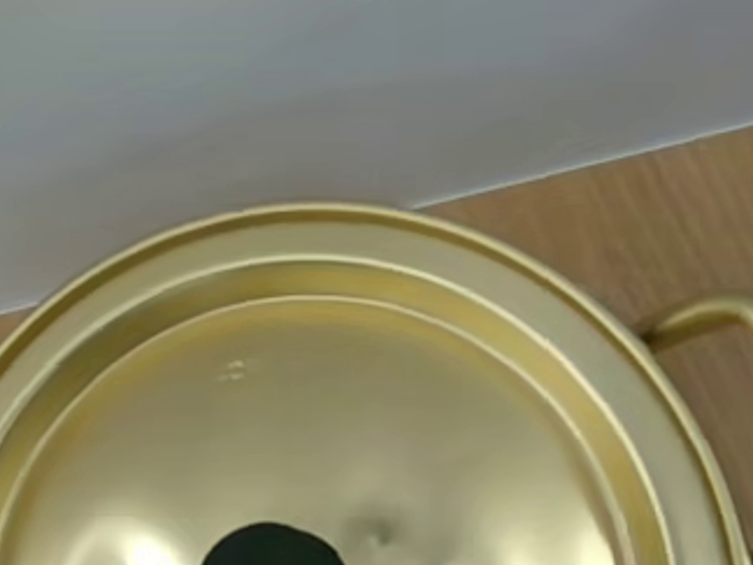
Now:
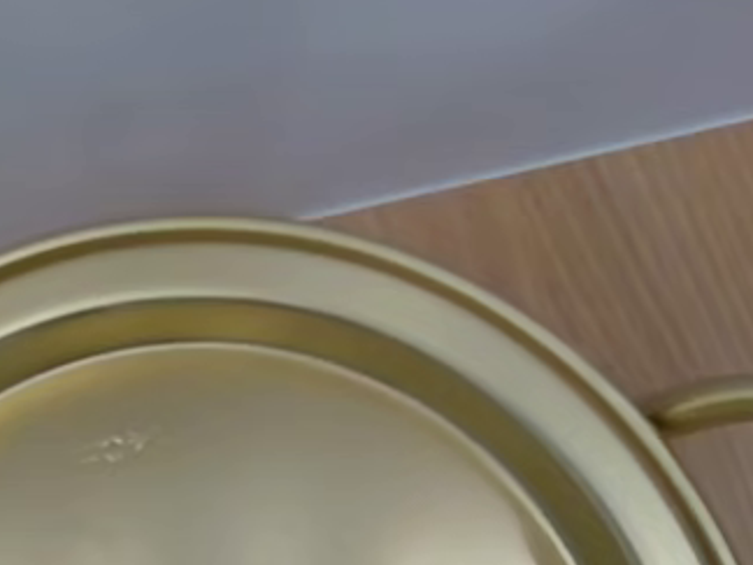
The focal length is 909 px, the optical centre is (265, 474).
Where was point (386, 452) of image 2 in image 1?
[453, 361]
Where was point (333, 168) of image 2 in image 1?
[426, 165]
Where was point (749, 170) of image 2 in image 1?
out of view
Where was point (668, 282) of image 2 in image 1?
[715, 253]
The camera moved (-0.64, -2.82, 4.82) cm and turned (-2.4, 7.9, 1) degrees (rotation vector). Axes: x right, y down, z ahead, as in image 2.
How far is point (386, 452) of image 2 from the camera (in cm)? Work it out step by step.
Same point in image 1: (453, 361)
Lens distortion: small
Without the rotation = (453, 361) rotated by (2.4, -7.9, -1) degrees = (324, 322)
Parallax in y = 322 - 452 = -130 px
Pixels from centre = 322 - 474 = -152 px
Depth = (focal length · move down - pixels from centre · move ahead) / parallax = (909 · (-2.82) - (-152) · 4.82) / (-130) = (-2563.38 - (-732.64)) / (-130) = -1830.74 / (-130) = 14.1 cm
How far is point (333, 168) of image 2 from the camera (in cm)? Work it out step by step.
Same point in image 1: (426, 165)
Lens distortion: small
Without the rotation = (426, 165) rotated by (2.4, -7.9, -1) degrees = (295, 125)
Parallax in y = 125 - 168 = -43 px
Pixels from centre = 125 - 474 = -349 px
Depth = (focal length · move down - pixels from centre · move ahead) / parallax = (909 · (-2.82) - (-349) · 4.82) / (-43) = (-2563.38 - (-1682.18)) / (-43) = -881.2 / (-43) = 20.5 cm
